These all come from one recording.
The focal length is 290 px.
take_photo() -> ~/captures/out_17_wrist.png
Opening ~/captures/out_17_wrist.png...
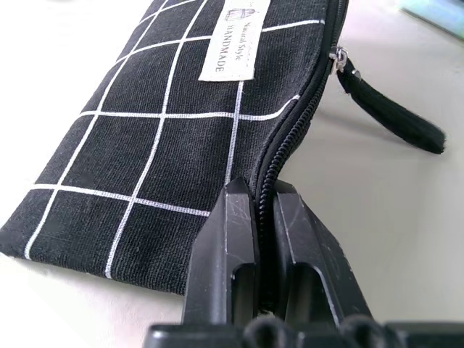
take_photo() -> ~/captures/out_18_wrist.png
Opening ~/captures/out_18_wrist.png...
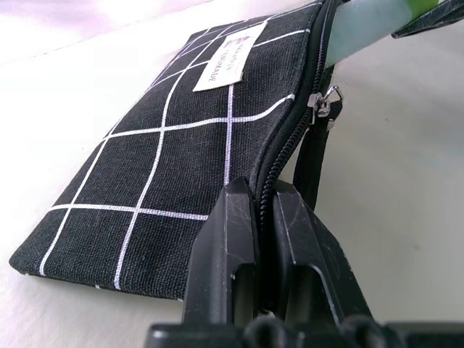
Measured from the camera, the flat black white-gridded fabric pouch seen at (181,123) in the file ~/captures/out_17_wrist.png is 5.1 in away.
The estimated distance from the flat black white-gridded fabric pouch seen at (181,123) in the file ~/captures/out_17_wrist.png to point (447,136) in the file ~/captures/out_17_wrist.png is 5.4 in.
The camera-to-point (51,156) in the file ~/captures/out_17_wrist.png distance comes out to 5.8 in.
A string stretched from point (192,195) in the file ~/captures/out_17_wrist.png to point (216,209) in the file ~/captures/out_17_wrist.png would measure 1.5 in.
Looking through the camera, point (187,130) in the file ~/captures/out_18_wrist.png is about 5.0 in away.
